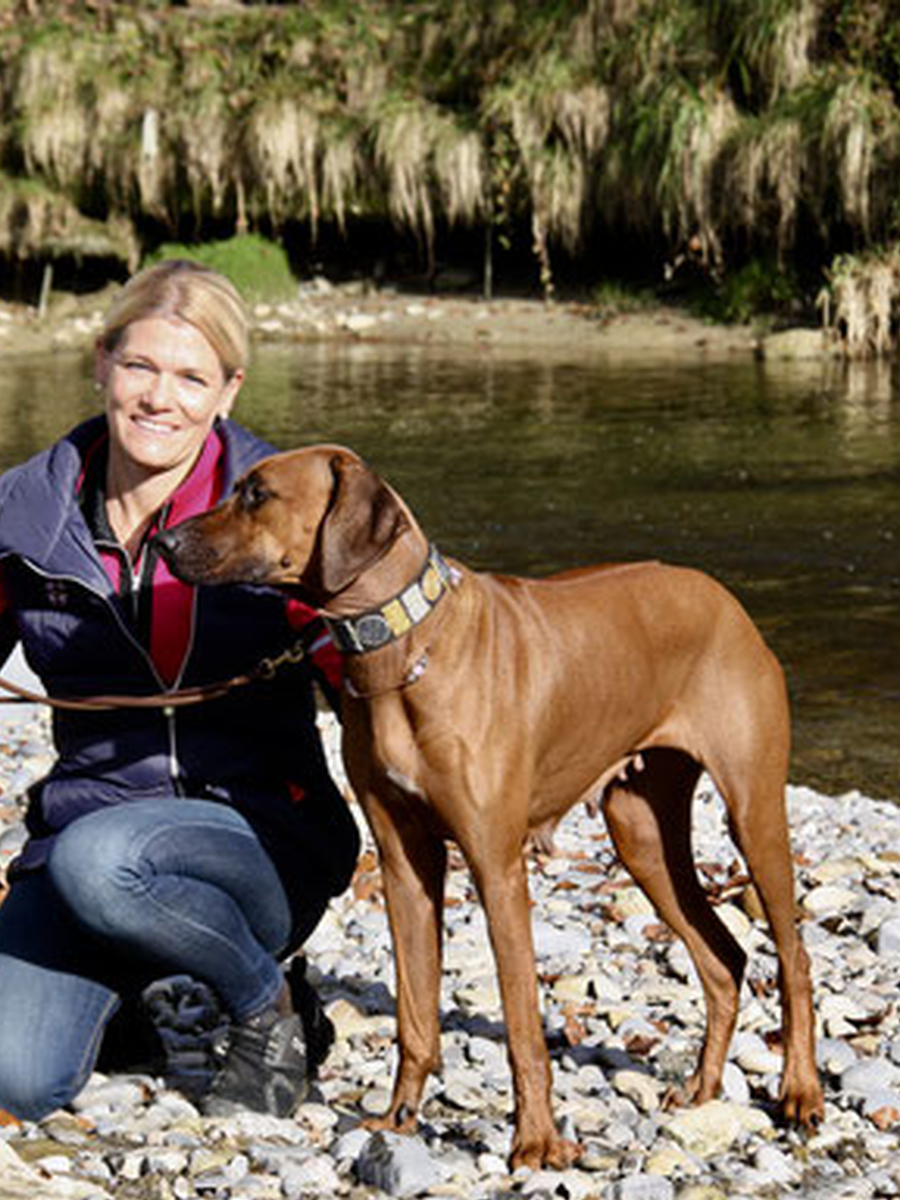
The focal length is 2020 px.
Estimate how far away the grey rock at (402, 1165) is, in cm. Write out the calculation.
Edges: (351, 1166), (442, 1167)
Real size ≈ 16.2 cm
Size in the image = √((442 − 351)² + (1167 − 1166)²) = 91 px
Depth = focal length × real size / size in the image = 2020 × 16.2 / 91 = 359.6 cm
